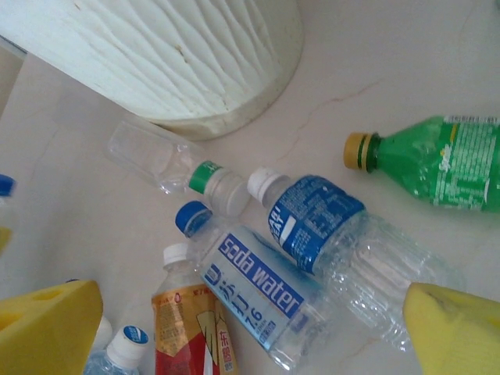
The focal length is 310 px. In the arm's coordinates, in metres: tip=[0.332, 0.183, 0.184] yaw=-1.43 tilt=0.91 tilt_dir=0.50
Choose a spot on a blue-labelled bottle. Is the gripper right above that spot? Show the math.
Blue-labelled bottle: at (358, 255)
Going straight down, the gripper lands at: (330, 302)
Error right in the image ≈ 0.021 m
Error up in the image ≈ 0.027 m
Image right, in the arm's axes = (cos(yaw), sin(yaw)) = (cos(-1.43), sin(-1.43)) = (0.140, -0.990)
Image up, in the arm's axes = (-sin(yaw), cos(yaw)) = (0.990, 0.140)
Move = error right × image right + error up × image up = 0.021 × (0.140, -0.990) + 0.027 × (0.990, 0.140) = (0.030, -0.017) m
Target = tip + move = (0.332, 0.183) + (0.030, -0.017) = (0.362, 0.166) m
Distance to move = √(0.030² + (-0.017)²) = 0.034 m
Lined up (within 0.02 m)? 0.034 ≥ 0.02, so no
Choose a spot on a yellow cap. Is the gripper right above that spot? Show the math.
Yellow cap: at (358, 141)
Going straight down, the gripper lands at: (330, 302)
Error right in the image ≈ 0.029 m
Error up in the image ≈ 0.117 m
Image right, in the arm's axes = (cos(yaw), sin(yaw)) = (cos(-1.43), sin(-1.43)) = (0.140, -0.990)
Image up, in the arm's axes = (-sin(yaw), cos(yaw)) = (0.990, 0.140)
Move = error right × image right + error up × image up = 0.029 × (0.140, -0.990) + 0.117 × (0.990, 0.140) = (0.120, -0.012) m
Target = tip + move = (0.332, 0.183) + (0.120, -0.012) = (0.452, 0.171) m
Distance to move = √(0.120² + (-0.012)²) = 0.121 m
Lined up (within 0.02 m)? 0.121 ≥ 0.02, so no
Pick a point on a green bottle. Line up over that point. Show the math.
Green bottle: at (443, 159)
Going straight down, the gripper lands at: (330, 302)
Error right in the image ≈ 0.077 m
Error up in the image ≈ 0.082 m
Image right, in the arm's axes = (cos(yaw), sin(yaw)) = (cos(-1.43), sin(-1.43)) = (0.140, -0.990)
Image up, in the arm's axes = (-sin(yaw), cos(yaw)) = (0.990, 0.140)
Move = error right × image right + error up × image up = 0.077 × (0.140, -0.990) + 0.082 × (0.990, 0.140) = (0.092, -0.065) m
Target = tip + move = (0.332, 0.183) + (0.092, -0.065) = (0.424, 0.118) m
Distance to move = √(0.092² + (-0.065)²) = 0.113 m
Lined up before the move (within 0.02 m)? 0.113 ≥ 0.02, so no
